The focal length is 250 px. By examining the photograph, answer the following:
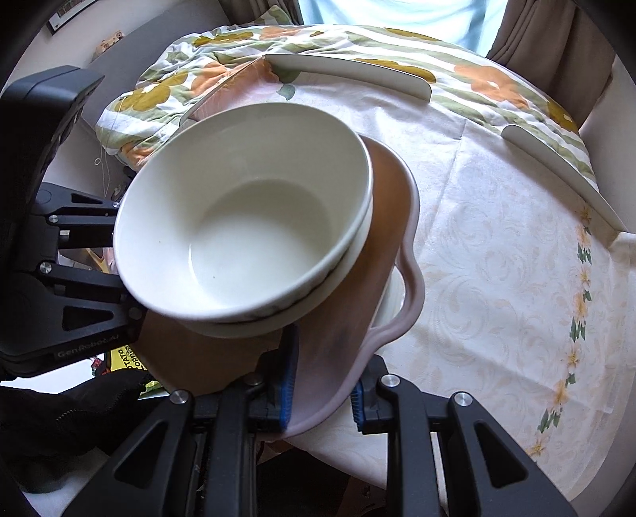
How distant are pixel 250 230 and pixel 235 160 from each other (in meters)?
0.04

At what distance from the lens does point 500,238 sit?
0.18m

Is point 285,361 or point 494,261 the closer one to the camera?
point 285,361

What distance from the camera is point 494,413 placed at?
13.3 cm

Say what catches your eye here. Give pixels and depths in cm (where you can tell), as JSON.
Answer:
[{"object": "pale floral tablecloth", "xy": [497, 239], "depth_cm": 17.6}, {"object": "pink wavy-edged plate", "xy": [389, 222]}, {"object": "flowered quilt", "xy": [166, 91], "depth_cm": 54.6}, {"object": "white bowl", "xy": [254, 239], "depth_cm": 12.9}]

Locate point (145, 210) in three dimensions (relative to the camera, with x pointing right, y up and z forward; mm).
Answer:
(-87, 30, 99)

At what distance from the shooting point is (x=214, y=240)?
129 millimetres

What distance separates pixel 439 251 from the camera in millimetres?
182

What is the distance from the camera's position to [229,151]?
0.411 feet

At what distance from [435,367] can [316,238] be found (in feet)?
0.42

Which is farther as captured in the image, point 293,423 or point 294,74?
point 294,74

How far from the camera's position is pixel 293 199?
0.14 m

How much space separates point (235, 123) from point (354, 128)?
0.16 metres

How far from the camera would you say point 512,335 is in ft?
0.49

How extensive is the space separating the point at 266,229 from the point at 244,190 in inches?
1.28

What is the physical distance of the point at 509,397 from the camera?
13.4cm

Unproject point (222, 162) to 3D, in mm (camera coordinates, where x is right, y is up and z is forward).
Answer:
(-57, 64, 127)

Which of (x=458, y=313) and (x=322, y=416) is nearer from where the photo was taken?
(x=322, y=416)
